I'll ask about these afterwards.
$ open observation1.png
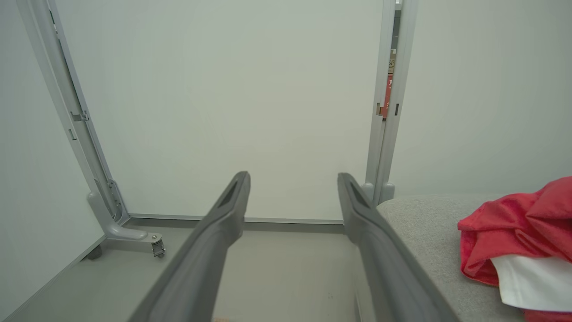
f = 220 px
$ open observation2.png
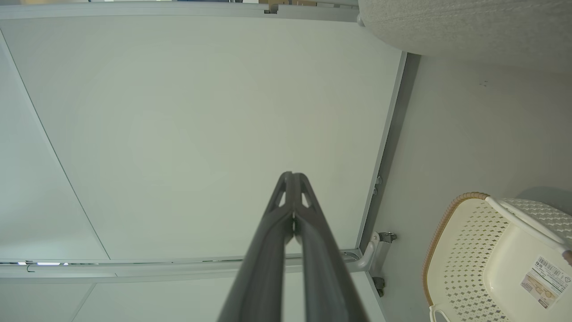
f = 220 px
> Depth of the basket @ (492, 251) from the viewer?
16.9 inches.
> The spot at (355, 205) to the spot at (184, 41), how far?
34.1 inches.
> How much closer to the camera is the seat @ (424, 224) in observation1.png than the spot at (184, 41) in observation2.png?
9.9 inches.
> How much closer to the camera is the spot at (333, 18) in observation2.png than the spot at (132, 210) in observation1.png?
11.1 inches.
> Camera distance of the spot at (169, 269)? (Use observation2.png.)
37.2 inches.
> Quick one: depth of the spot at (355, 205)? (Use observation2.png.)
37.2 inches.
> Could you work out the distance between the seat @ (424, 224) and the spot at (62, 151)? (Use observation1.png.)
37.8 inches.
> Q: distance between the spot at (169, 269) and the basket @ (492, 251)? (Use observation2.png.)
43.5 inches.
